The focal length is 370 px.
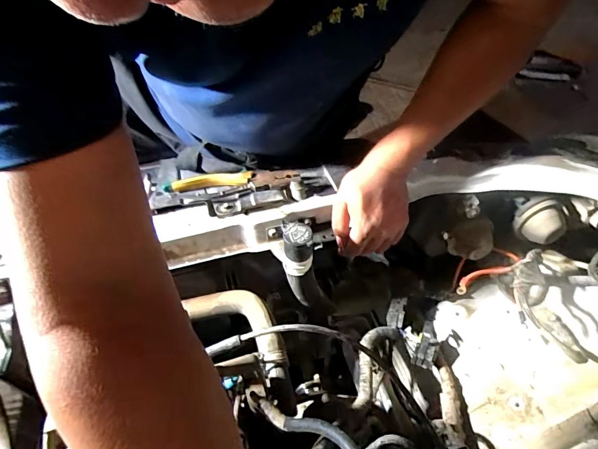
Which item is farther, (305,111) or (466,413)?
(466,413)

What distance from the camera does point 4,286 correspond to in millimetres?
474

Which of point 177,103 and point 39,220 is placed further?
point 177,103

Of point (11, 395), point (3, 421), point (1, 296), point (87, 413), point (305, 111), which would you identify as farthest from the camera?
point (11, 395)

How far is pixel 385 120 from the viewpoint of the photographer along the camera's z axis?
7.477 ft

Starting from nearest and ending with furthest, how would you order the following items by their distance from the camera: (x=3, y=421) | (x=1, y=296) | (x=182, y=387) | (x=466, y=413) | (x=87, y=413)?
1. (x=87, y=413)
2. (x=182, y=387)
3. (x=1, y=296)
4. (x=466, y=413)
5. (x=3, y=421)

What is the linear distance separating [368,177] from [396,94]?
215.6 cm

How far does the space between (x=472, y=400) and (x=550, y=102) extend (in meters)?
2.385

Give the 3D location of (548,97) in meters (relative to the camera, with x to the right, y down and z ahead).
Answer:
(1.556, -0.789, 2.298)

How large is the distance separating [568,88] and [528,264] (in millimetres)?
2407

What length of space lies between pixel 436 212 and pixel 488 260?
120mm

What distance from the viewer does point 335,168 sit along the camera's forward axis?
1.900ft

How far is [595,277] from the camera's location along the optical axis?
1.667ft

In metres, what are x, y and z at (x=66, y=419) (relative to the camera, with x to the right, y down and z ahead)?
(-0.133, 0.112, 0.212)

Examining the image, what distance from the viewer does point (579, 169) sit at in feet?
1.587

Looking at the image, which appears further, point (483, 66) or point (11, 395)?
point (11, 395)

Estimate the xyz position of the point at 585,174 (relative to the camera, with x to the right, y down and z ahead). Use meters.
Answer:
(0.368, -0.064, 0.474)

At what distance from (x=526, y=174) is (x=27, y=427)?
0.998 m

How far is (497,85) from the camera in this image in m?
0.430

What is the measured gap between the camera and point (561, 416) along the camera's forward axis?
48.7 centimetres

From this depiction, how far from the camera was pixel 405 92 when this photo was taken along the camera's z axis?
243.3 cm

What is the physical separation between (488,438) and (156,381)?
0.511 metres

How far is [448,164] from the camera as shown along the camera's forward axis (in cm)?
57.1
